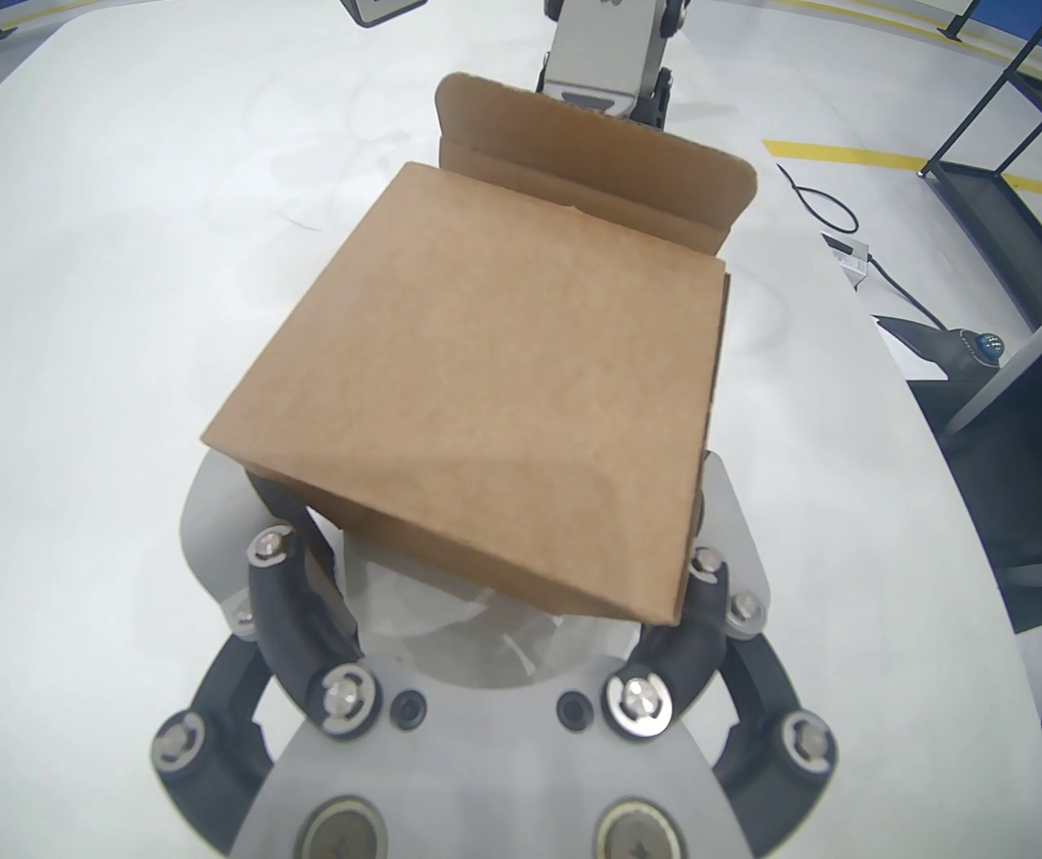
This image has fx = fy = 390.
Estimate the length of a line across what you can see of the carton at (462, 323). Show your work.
True size ~ 9.7 cm
Opposite edges: (319, 276), (709, 406)
Size in pixels = sqrt((709 - 319)**2 + (406 - 276)**2) = 411 px
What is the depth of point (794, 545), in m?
0.14
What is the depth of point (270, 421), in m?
0.08
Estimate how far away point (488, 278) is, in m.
0.10
